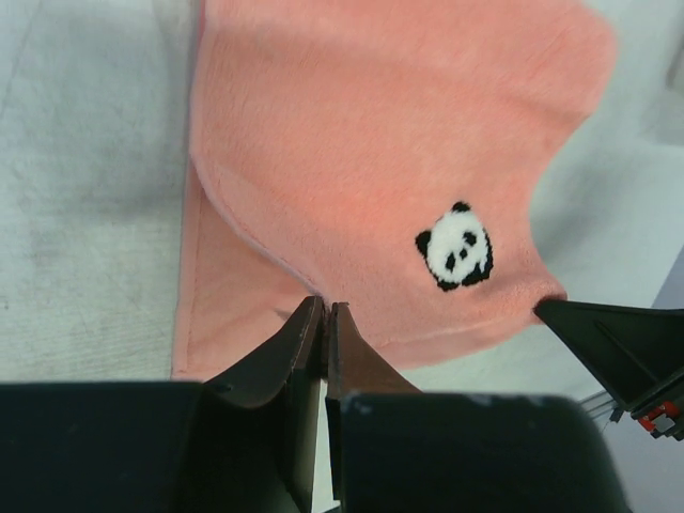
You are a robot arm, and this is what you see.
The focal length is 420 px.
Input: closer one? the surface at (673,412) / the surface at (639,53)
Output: surface at (673,412)
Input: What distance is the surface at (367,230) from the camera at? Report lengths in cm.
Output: 25.2
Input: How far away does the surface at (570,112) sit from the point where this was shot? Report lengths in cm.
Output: 28.9
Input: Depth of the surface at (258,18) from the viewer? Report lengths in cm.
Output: 17.5
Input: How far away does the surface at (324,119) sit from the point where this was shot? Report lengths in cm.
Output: 21.3
